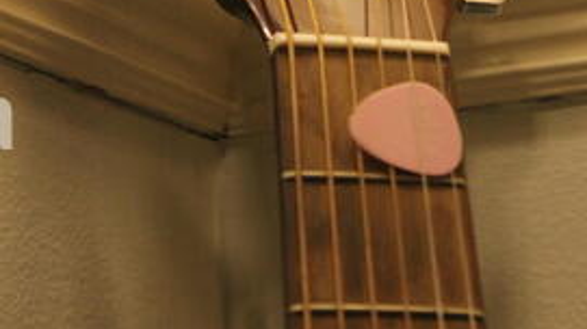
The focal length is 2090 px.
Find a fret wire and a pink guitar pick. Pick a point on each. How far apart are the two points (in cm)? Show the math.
Fret wire: pixel (393, 310), depth ≈ 47.9 cm
Pink guitar pick: pixel (410, 128), depth ≈ 50.2 cm
Gap across the image ≈ 3.9 cm
Depth gap = 50.2 - 47.9 = 2.3 cm
Distance = sqrt(gap across the image^2 + depth gap^2) = sqrt(3.9^2 + 2.3^2) = 4.5 cm
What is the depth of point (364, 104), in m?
0.502
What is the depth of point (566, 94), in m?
0.591
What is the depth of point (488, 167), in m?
0.593
